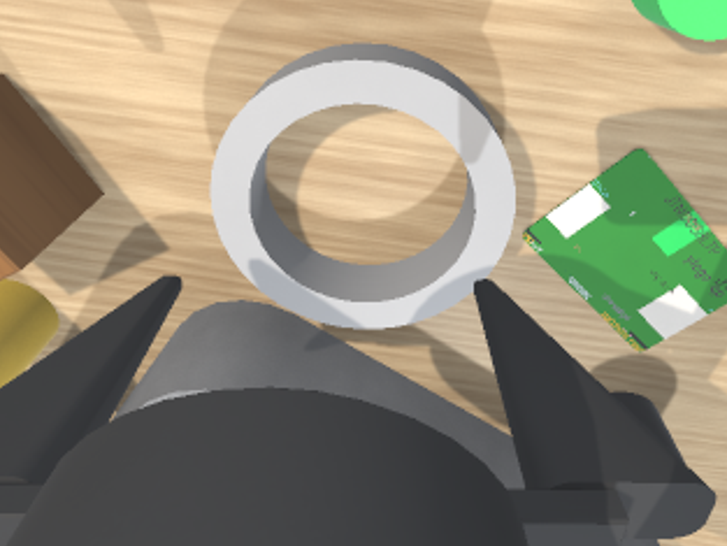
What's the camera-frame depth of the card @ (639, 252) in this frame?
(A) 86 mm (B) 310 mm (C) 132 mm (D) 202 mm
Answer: D
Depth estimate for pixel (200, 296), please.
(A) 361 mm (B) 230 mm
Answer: B
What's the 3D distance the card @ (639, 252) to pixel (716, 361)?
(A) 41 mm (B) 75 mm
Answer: B
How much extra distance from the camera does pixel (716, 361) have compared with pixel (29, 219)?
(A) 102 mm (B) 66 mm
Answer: B
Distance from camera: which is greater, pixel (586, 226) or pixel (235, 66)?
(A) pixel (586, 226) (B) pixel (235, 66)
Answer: A
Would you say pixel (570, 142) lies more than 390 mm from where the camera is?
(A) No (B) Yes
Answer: A
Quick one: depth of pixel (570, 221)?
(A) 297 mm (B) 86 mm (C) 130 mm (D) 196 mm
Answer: D
